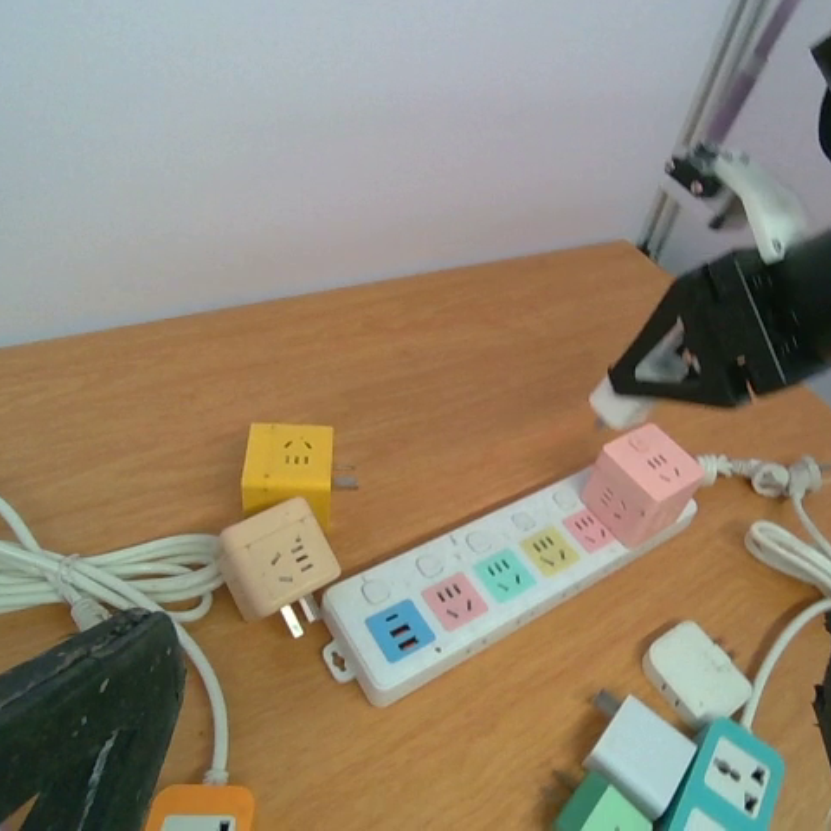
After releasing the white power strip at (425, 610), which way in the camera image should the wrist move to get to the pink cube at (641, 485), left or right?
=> right
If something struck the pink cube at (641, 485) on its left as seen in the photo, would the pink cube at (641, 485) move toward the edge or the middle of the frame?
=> the edge
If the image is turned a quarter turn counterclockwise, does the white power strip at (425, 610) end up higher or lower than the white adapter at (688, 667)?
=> lower
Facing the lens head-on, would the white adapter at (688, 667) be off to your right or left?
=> left
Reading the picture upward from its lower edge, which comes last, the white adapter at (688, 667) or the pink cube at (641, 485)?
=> the pink cube
